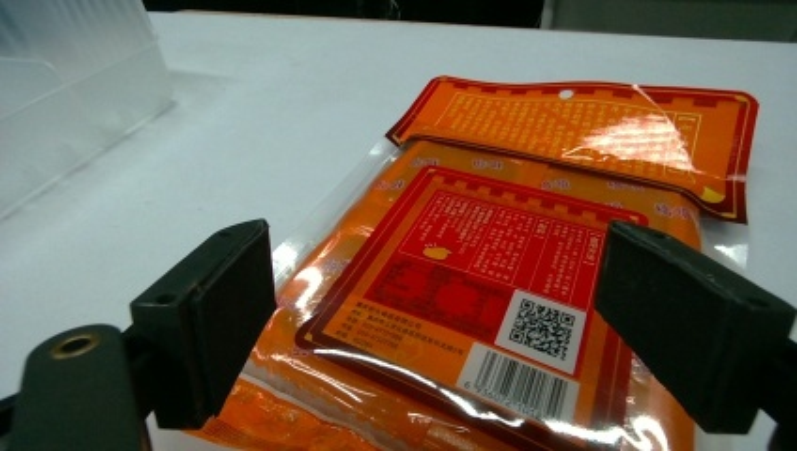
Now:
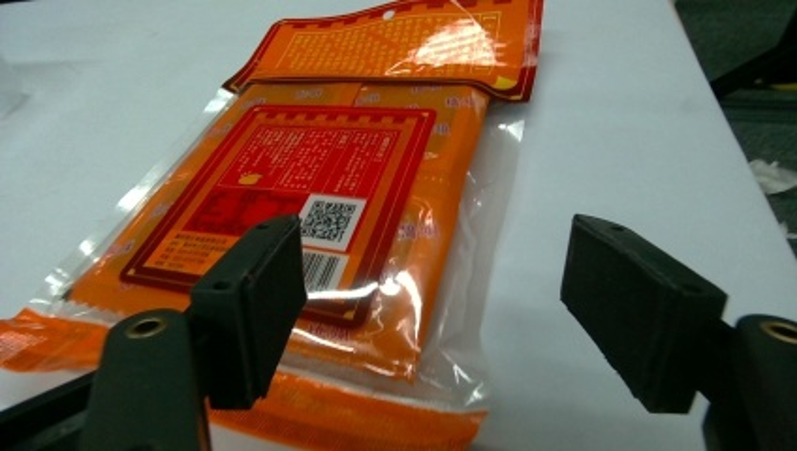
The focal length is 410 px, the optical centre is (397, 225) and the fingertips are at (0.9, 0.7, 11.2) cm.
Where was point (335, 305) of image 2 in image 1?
[573, 446]
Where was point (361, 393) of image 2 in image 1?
out of view
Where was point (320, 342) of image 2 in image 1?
out of view
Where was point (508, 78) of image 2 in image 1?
[715, 190]
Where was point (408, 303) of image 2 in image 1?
out of view
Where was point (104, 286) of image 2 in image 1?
[278, 347]
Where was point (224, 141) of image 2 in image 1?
[400, 200]
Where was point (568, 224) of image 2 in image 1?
out of view
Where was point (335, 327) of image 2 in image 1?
out of view
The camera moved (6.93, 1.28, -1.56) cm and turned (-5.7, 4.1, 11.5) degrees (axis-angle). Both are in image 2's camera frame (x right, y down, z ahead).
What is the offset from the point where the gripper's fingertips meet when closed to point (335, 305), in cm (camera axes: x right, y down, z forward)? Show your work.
In image 1: (573, 446)
Lens distortion: small
Corrected for the turn = (573, 446) rotated by (5.7, -4.1, -11.5) degrees = (566, 357)
Shift in x = 566 − 335 = 231 px
Pixels from centre = 566 − 397 = 169 px
Depth = (focal length × move right − pixels from centre × move ahead) ÷ shift = (410 × 6.93 − 169 × (-1.56)) ÷ 231 = (2841.3 − (-263.64)) ÷ 231 = 3104.94 ÷ 231 = 13.4 cm
Right of the camera = (x − centre x) × depth ÷ focal length = (335 − 397) × 13.4 ÷ 410 = -2.0 cm
Down from the camera = (y − centre y) × depth ÷ focal length = (305 − 225) × 13.4 ÷ 410 = 2.6 cm
Offset = (right, down, depth) − fingertips = (-2.0, 2.6, 13.4) − (0.9, 0.7, 11.2) = (-2.9, 1.9, 2.2) cm
Between the fingers? no
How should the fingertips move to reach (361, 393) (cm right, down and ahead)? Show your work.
In image 1: out of view, so can't triangulate
Estimated depth ≈ 12.3 cm
Right of the camera = (x − centre x) × depth ÷ focal length = (361 − 397) × 12.3 ÷ 410 = -1.1 cm
Down from the camera = (y − centre y) × depth ÷ focal length = (393 − 225) × 12.3 ÷ 410 = 5.0 cm
Offset = (right, down, depth) − fingertips = (-1.1, 5.0, 12.3) − (0.9, 0.7, 11.2) = (-2.0, 4.3, 1.1) cm
Between the fingers? no
